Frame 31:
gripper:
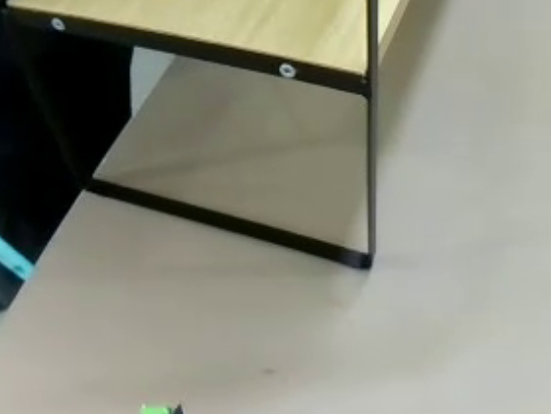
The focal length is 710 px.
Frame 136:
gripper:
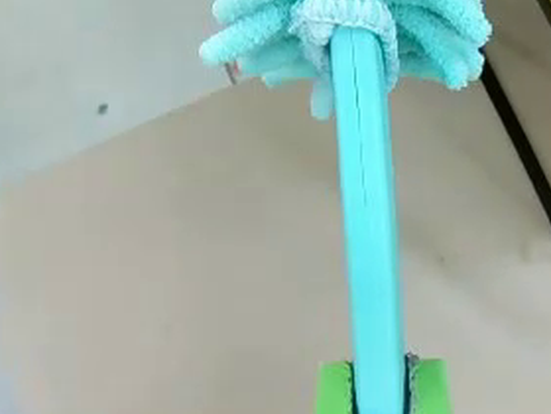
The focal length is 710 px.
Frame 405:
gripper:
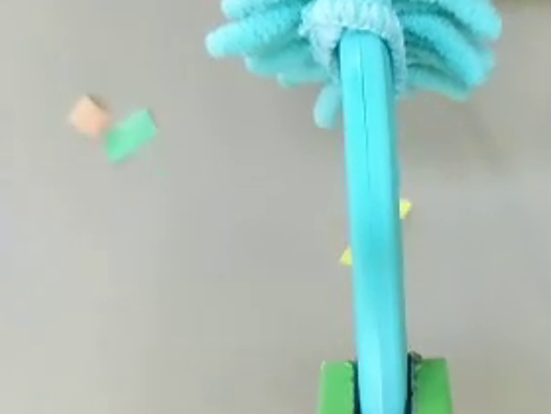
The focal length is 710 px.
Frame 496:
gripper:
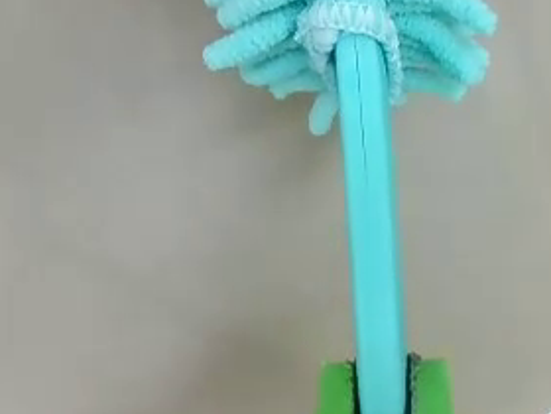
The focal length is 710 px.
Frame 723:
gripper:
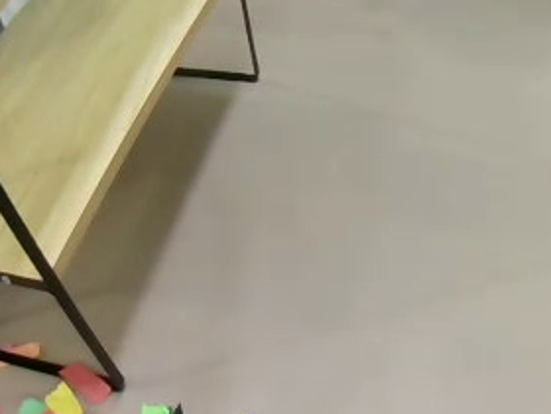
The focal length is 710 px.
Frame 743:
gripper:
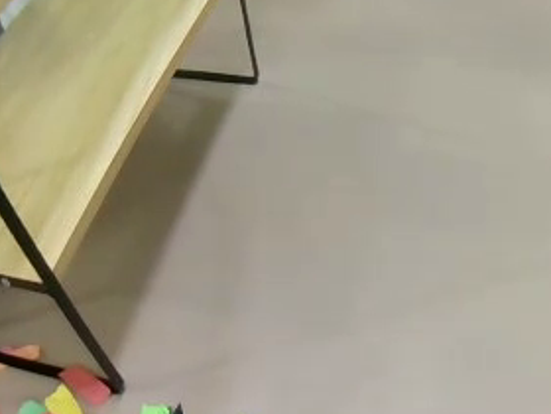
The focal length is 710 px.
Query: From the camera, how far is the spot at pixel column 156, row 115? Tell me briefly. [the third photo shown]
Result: The camera is 45.6 centimeters from the spot at pixel column 156, row 115.
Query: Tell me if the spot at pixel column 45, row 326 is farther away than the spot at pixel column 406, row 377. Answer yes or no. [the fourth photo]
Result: Yes
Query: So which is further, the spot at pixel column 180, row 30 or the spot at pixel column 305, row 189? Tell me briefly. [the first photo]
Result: My answer is the spot at pixel column 305, row 189.
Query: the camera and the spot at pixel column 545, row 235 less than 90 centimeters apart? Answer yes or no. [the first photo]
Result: Yes
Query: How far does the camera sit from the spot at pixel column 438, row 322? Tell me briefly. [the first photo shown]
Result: Its depth is about 40.1 centimeters.
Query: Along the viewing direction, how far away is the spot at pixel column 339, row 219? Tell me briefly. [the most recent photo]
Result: That's 67.4 centimeters.
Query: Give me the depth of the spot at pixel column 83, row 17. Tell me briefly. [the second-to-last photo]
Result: 65.8 centimeters from the camera.
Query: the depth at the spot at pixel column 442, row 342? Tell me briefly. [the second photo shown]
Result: 46.1 centimeters.
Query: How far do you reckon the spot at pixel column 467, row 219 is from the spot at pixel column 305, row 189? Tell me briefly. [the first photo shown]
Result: Close to 10.6 centimeters.
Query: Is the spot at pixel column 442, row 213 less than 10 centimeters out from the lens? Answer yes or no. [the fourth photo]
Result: No
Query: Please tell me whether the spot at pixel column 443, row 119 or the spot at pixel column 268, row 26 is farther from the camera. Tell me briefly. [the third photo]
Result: The spot at pixel column 443, row 119 is deeper.
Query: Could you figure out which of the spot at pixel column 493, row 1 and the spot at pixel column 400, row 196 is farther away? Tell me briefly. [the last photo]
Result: It would be the spot at pixel column 493, row 1.
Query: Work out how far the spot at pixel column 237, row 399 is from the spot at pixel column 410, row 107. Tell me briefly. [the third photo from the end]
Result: Just about 15.0 centimeters.
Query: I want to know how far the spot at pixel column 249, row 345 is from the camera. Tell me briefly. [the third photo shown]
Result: The camera is 42.3 centimeters from the spot at pixel column 249, row 345.
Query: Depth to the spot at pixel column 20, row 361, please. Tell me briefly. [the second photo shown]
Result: 49.1 centimeters, roughly.
